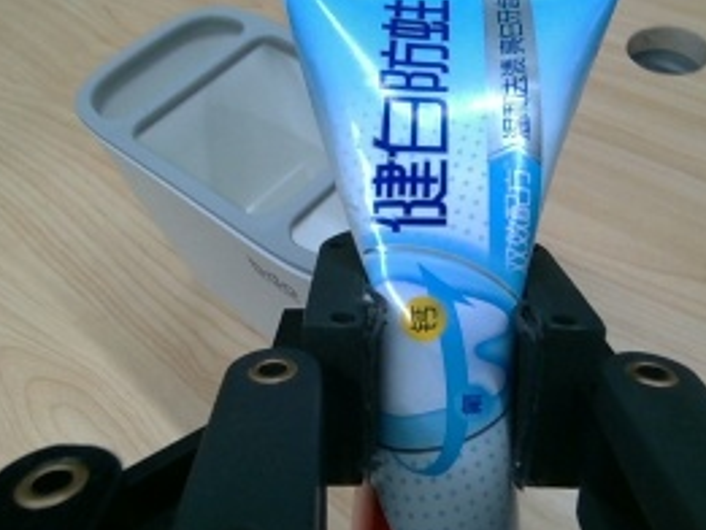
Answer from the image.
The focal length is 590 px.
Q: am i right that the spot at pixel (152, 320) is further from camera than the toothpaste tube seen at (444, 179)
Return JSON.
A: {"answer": true}
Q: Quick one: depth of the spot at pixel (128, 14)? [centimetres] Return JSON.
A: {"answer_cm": 46.3}
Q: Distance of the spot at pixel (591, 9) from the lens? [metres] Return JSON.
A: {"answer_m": 0.087}
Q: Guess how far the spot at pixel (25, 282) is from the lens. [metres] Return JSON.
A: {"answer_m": 0.322}
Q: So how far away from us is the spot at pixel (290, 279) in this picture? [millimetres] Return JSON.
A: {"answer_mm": 169}
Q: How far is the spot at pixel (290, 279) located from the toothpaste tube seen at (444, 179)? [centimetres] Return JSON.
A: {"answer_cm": 9.1}
